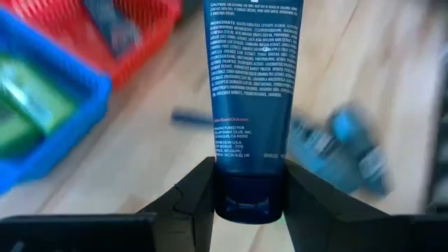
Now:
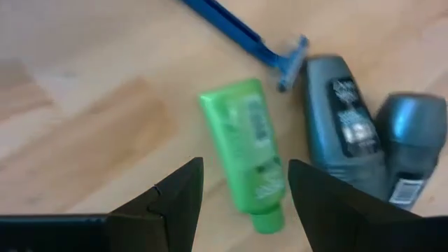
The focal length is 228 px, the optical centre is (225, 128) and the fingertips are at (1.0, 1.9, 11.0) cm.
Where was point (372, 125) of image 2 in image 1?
[326, 135]
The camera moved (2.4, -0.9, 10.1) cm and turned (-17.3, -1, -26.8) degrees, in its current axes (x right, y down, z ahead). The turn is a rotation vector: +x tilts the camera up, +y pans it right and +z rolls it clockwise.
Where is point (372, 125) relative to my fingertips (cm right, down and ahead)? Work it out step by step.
Match in image 1: (326, 135)
Lens distortion: small
With the camera's turn undone = (326, 135) rotated by (17.3, 1, 26.8) degrees = (333, 114)
Disparity in x = 333 - 372 = -39 px
Pixels from centre = 333 - 225 = 108 px
Depth = (focal length · move right - pixels from centre · move ahead) / disparity = (228 · 2.4 - 108 · 10.1) / (-39) = (547.2 - 1090.8) / (-39) = -543.6 / (-39) = 13.9 cm
Right of the camera = (x - centre x) · depth / focal length = (372 - 225) · 13.9 / 228 = 9.0 cm
Down from the camera = (y - centre y) · depth / focal length = (125 - 128) · 13.9 / 228 = -0.2 cm
Offset = (right, down, depth) - fingertips = (9.0, -0.2, 13.9) - (1.0, 1.9, 11.0) = (8.0, -2.1, 2.9) cm
Is that point where the fingertips would close? no
